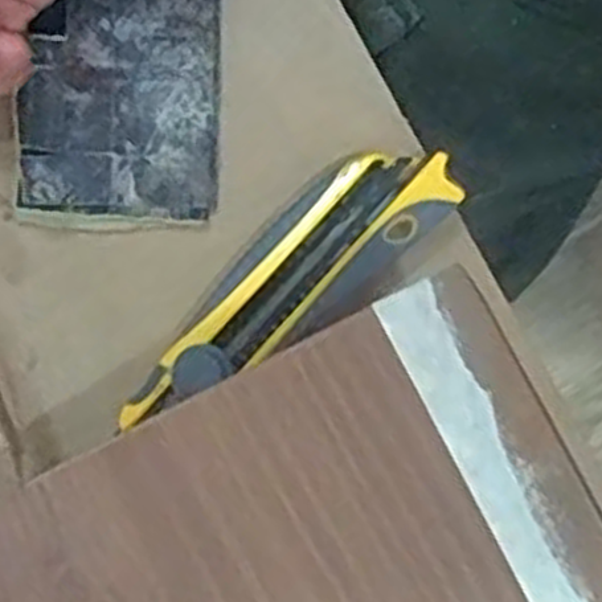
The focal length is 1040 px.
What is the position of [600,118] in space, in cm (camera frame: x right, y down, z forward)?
(14.0, -8.7, 49.8)

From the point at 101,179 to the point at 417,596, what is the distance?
178 mm

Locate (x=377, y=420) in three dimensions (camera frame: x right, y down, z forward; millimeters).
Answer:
(20, 32, 289)

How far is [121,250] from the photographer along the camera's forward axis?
1.234ft

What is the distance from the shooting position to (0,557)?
31.0cm

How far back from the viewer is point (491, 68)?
49.0 centimetres

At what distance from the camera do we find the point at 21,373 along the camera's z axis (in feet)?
1.202

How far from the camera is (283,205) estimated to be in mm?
380

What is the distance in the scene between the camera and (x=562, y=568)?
279 millimetres

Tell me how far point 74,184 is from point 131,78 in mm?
44

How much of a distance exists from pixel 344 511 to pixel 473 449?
3.9 centimetres

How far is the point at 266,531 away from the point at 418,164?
146 millimetres

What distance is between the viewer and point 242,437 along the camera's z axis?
29.5 centimetres

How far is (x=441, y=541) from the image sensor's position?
28.5cm

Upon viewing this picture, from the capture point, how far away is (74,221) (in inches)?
14.65

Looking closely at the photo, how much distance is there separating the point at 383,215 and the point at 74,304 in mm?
115

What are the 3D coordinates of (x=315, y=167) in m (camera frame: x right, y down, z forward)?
(0.005, -0.049, 0.382)

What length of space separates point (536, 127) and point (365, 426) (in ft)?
0.849
